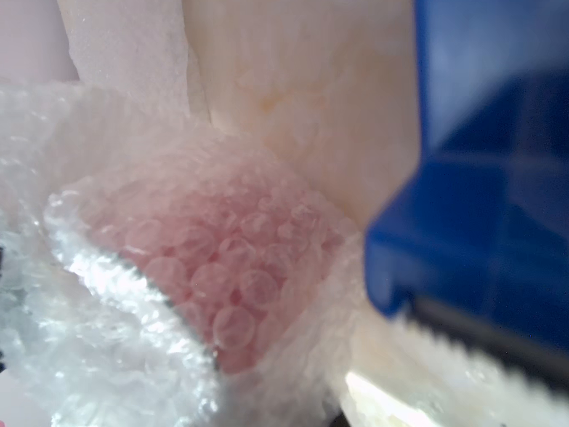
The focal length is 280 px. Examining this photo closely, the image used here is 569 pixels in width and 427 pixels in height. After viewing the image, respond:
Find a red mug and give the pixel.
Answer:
[226,276]

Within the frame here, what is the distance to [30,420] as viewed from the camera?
0.522 m

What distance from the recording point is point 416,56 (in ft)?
0.290

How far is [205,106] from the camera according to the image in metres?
0.187

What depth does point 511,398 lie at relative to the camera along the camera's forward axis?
0.314 ft

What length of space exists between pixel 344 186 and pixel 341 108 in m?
0.029

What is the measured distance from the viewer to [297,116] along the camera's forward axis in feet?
0.428

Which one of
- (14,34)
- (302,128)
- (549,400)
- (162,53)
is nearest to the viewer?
(549,400)

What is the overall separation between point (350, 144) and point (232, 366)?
86 millimetres

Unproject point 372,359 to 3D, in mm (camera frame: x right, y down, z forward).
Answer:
(42, 66, 138)

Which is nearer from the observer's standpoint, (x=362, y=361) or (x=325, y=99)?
(x=325, y=99)

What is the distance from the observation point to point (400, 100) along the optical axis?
0.096 meters

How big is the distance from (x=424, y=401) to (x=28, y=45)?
0.667 metres

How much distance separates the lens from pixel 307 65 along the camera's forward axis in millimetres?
119

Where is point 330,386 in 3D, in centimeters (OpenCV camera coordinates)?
(1.3, 4.6, 8.1)

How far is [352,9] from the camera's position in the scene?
99 mm

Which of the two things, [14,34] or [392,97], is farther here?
[14,34]

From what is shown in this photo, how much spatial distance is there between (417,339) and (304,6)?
0.131 metres
